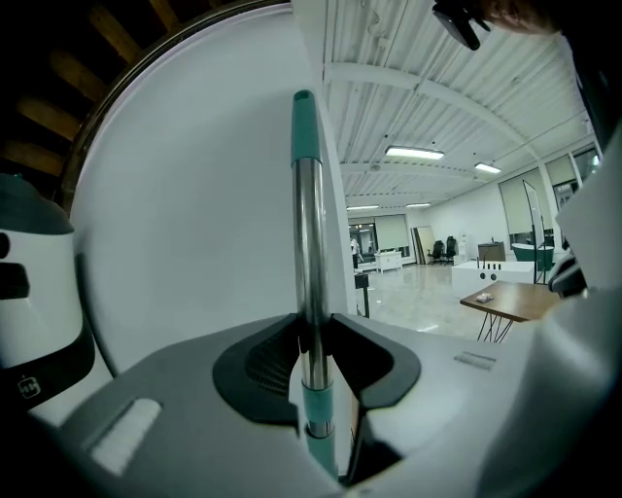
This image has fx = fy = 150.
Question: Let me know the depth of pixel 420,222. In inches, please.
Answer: It's 183.0 in away.

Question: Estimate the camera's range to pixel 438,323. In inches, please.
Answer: 60.2 in.

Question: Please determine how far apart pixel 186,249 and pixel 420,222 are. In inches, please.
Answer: approx 241.2 in

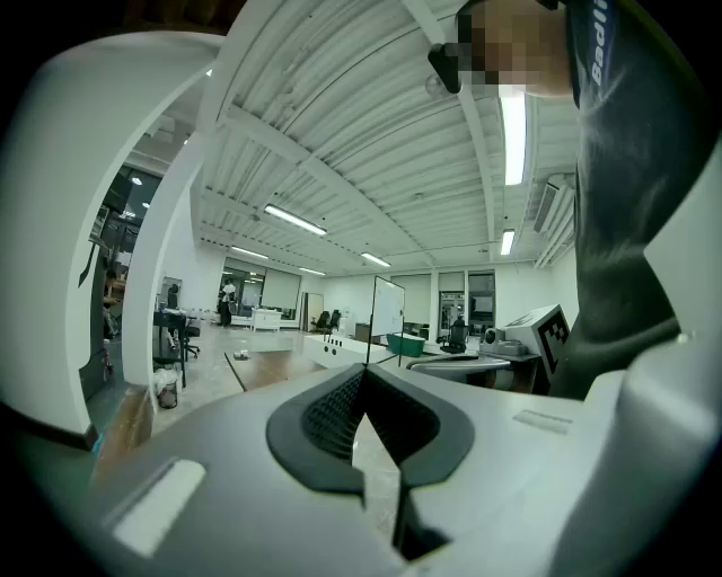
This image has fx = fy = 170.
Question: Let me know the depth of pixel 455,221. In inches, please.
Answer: It's 110.1 in away.

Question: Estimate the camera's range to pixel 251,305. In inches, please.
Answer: 198.5 in.

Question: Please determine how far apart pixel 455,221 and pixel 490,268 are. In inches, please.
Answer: approx 97.7 in

